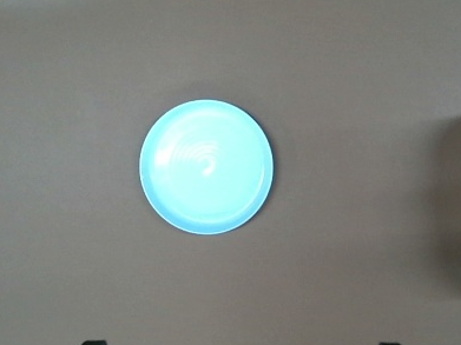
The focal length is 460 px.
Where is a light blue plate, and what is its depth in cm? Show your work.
Location: (205, 158)
Endpoints: (139, 167), (272, 167)
Span in pixels = 272 - 139 = 133 px
Actual span: about 18.5 cm
Distance = focal length * actual span / span in pixels = 460 * 18.5 / 133 = 64.0 cm
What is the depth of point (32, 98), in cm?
64.9
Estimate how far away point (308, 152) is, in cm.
64.2
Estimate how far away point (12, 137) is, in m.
0.653
